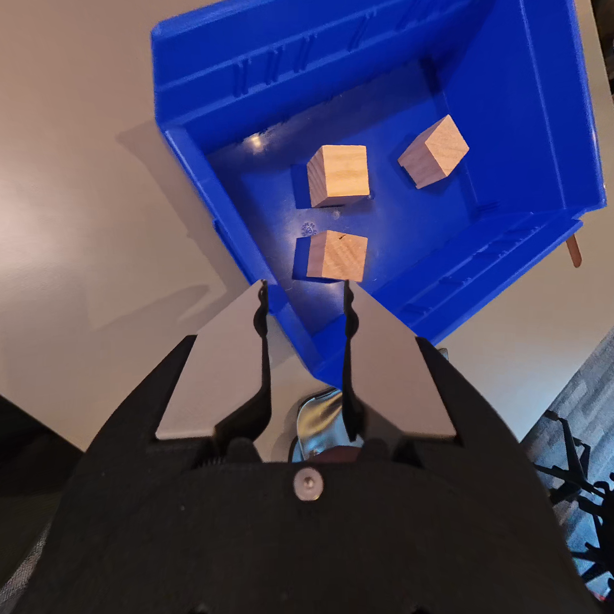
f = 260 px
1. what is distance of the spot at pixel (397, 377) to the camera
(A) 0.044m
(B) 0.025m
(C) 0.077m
(C)
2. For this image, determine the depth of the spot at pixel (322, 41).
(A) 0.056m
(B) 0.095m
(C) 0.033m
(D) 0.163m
(D)
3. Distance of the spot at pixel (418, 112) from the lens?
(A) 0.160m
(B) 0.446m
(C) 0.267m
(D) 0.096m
(C)
